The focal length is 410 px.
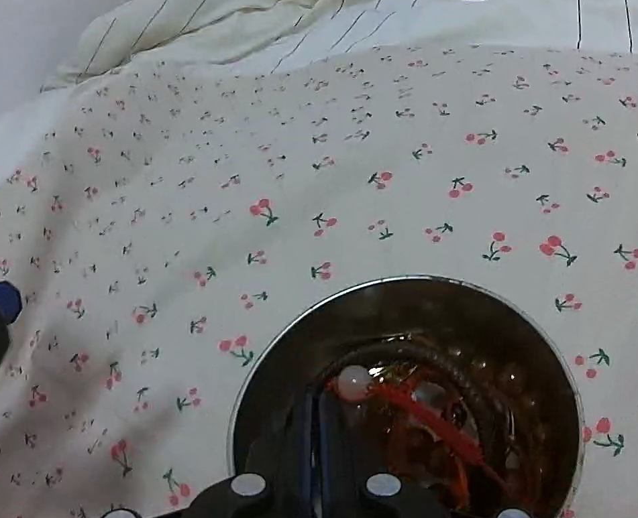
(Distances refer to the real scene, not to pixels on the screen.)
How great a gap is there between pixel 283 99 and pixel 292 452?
0.355 metres

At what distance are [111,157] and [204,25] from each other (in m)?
0.328

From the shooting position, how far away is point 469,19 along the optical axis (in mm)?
361

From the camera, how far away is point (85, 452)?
0.177 m

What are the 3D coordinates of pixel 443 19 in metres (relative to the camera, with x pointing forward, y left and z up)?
(0.381, -0.133, 0.264)

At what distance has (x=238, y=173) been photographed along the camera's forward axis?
11.22 inches

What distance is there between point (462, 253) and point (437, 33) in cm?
29.5

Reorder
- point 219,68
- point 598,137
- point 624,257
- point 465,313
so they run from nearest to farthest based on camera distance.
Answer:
1. point 465,313
2. point 624,257
3. point 598,137
4. point 219,68

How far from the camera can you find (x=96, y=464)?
0.167m

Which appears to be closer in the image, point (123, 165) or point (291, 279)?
point (291, 279)

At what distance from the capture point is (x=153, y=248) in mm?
262

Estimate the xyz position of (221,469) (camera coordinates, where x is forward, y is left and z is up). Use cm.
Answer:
(14.6, 3.9, -8.3)

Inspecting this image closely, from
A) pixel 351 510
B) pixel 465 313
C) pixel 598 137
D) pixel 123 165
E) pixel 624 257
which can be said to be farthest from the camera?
pixel 123 165

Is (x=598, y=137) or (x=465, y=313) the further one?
(x=598, y=137)

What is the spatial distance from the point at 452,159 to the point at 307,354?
0.502 feet

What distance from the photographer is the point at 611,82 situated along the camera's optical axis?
0.706ft

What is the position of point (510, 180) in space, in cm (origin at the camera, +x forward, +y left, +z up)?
(20.1, -10.2, 4.4)

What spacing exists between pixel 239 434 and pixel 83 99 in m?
0.451

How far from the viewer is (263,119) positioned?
0.355m

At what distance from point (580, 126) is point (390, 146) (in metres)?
0.121

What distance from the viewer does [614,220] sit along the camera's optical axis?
0.160m

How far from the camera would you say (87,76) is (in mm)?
550

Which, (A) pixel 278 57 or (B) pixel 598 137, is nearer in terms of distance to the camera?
(B) pixel 598 137
